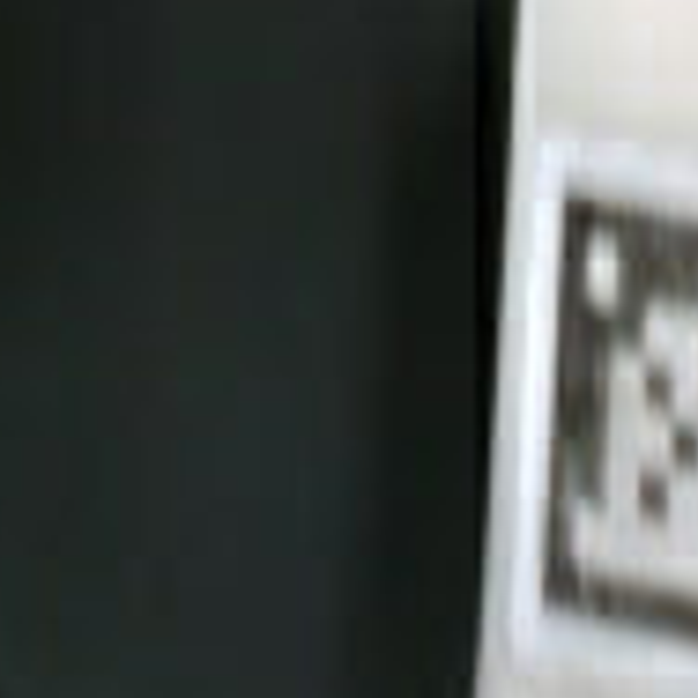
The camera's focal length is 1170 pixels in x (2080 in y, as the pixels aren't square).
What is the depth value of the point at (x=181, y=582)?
12.5 cm

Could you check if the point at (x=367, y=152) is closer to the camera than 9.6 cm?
No

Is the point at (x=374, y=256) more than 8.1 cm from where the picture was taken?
Yes

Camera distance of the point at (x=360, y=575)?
12.3 cm

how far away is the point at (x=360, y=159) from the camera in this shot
12.8 cm

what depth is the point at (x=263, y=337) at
12.7 cm

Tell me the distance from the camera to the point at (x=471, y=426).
12.3 cm

